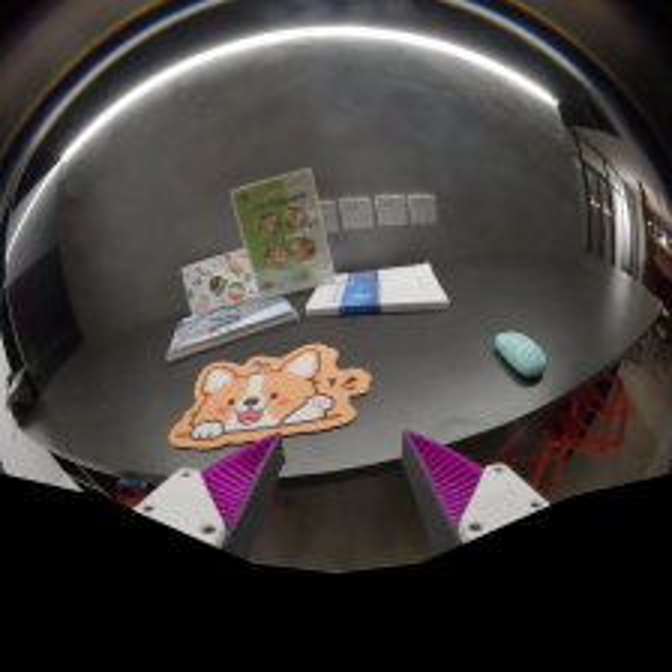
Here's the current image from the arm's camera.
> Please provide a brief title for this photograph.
Robot Gripper Facing a Dark Desk
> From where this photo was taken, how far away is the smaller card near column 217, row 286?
689mm
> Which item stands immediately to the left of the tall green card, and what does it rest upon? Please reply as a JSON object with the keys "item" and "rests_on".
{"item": "smaller white card with colourful pictures", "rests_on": "flat book or booklet"}
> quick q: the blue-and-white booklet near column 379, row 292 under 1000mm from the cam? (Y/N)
Y
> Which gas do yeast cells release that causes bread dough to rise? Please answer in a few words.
Carbon dioxide
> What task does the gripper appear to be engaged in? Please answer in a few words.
Possibly tidying a desk
